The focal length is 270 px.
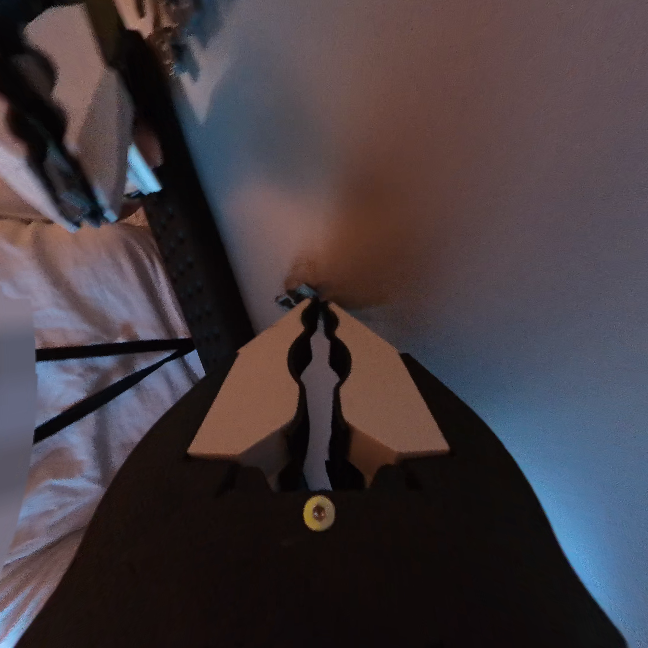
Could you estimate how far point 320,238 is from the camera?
14.7 centimetres

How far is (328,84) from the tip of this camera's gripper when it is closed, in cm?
9.7

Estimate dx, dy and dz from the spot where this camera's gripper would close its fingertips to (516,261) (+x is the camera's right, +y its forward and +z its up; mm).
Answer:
(64, -64, 7)

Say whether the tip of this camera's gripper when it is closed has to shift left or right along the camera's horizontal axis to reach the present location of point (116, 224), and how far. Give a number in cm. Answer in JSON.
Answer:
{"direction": "left", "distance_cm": 25.5}

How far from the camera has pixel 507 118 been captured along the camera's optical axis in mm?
80

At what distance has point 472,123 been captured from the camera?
8.6cm

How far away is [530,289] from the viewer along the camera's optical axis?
88mm

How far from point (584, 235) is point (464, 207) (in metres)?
0.034

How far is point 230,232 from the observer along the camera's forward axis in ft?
0.686

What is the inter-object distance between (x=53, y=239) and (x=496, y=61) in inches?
15.38

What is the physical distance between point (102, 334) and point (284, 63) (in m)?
0.306

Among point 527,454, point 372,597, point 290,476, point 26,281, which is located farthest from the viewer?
point 26,281

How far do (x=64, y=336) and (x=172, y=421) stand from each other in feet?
1.000

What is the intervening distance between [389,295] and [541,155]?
67 millimetres

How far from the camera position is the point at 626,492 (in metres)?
0.086

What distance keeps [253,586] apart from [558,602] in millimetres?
48

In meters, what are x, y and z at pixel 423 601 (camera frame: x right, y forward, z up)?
(0.015, 0.040, -0.041)

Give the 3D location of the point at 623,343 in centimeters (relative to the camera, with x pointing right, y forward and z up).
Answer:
(8.5, 7.7, -0.5)

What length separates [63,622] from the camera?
41 millimetres

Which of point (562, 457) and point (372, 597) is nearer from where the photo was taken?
point (372, 597)

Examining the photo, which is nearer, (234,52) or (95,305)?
(234,52)

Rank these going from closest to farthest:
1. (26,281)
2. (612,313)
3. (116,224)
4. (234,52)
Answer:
1. (612,313)
2. (234,52)
3. (26,281)
4. (116,224)

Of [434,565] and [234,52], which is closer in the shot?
[434,565]

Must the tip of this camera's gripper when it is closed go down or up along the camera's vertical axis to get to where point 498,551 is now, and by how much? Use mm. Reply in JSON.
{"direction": "down", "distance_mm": 51}

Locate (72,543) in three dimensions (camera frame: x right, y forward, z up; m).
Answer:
(-0.252, 0.272, -0.219)

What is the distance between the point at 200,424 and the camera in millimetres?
71

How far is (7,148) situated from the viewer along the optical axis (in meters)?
0.096
